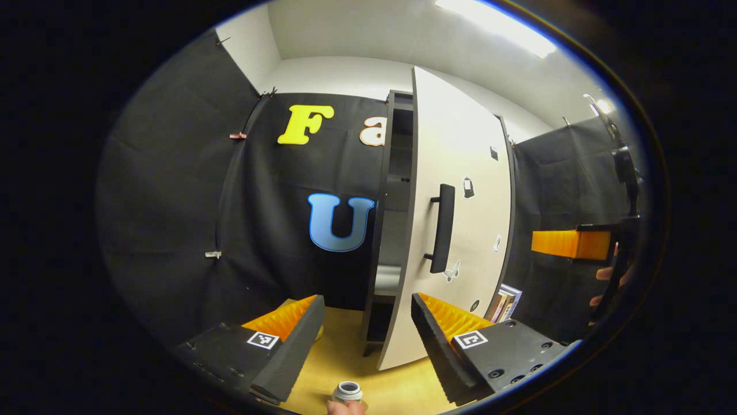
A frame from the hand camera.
Which is farther out, the surface at 297,255 or the surface at 508,296? Answer: surface at 297,255
Give me the range from the camera to the surface at 380,237. Use millimeters. Answer: 422
Find the depth of the surface at 284,211. Use millimeters. Answer: 836
